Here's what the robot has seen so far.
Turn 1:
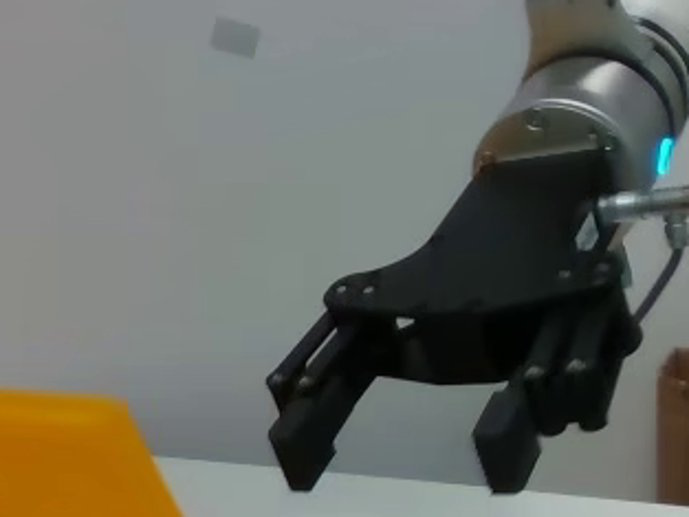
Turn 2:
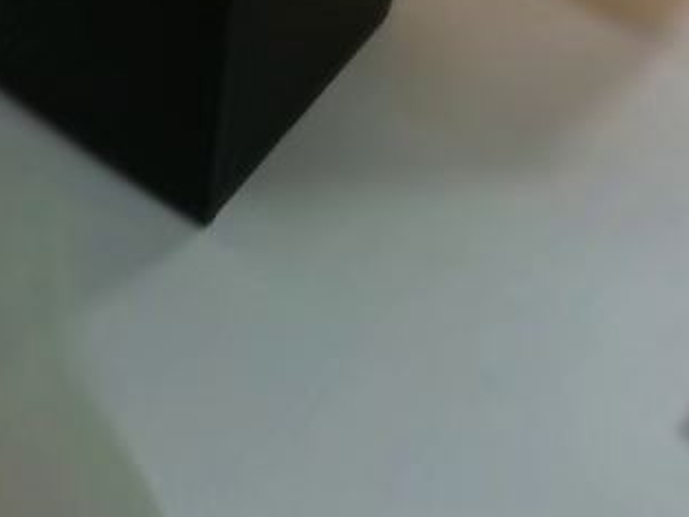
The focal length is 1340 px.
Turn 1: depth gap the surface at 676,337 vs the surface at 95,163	1.824 meters
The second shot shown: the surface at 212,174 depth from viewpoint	0.262 meters
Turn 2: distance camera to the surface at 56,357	0.250 meters
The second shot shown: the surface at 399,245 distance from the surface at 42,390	0.085 meters
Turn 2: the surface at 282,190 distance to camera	0.286 meters
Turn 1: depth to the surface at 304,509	0.748 meters
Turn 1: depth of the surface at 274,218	0.887 meters
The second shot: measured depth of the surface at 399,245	0.284 meters
